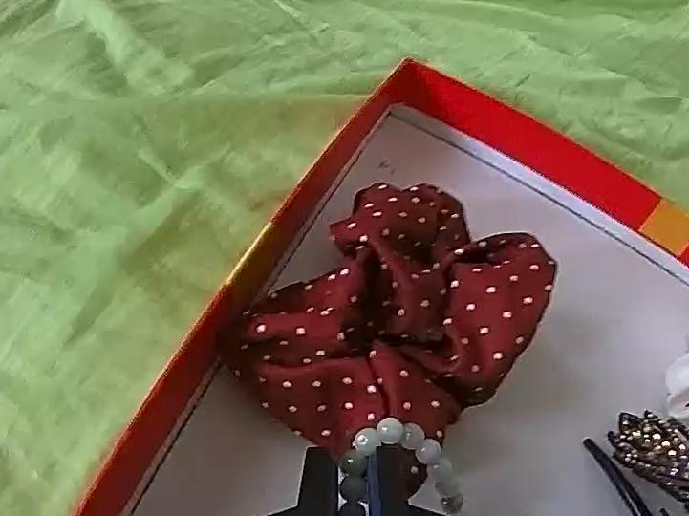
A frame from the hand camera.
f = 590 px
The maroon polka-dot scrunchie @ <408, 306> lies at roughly 154 millimetres from the camera.
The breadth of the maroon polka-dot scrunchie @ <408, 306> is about 76 millimetres.
